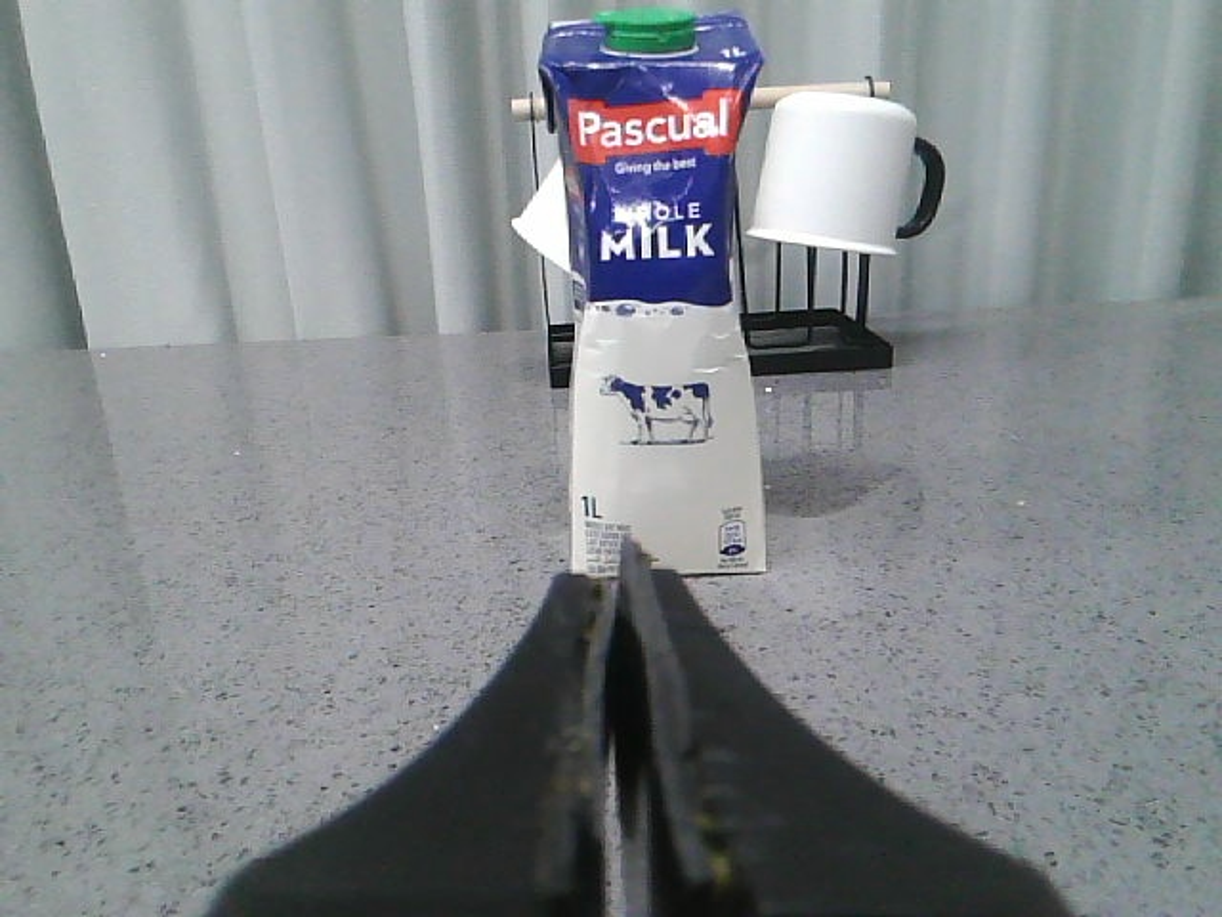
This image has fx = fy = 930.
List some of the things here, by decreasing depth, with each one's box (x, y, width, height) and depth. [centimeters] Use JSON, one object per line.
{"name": "black metal rack", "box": [529, 118, 365, 270], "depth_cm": 68.5}
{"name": "white mug", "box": [512, 160, 59, 113], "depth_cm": 56.2}
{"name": "white mug", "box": [748, 92, 197, 162], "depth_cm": 54.9}
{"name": "milk carton", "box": [540, 8, 226, 567], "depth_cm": 29.8}

